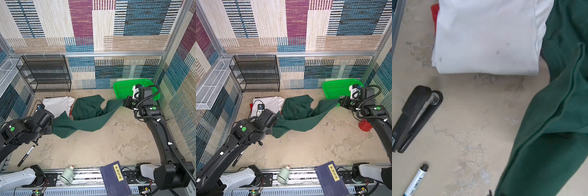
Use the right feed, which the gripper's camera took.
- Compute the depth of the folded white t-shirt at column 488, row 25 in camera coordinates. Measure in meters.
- The camera is 0.360 m from the folded white t-shirt at column 488, row 25.
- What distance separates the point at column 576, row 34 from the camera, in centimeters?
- It's roughly 39.0 cm from the lens.
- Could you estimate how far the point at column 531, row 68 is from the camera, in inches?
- Roughly 13.2 in from the viewpoint.
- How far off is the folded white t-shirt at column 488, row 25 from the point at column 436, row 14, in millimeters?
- I'd say 171 mm.
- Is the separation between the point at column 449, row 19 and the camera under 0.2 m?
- No
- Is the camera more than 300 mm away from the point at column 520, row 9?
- Yes
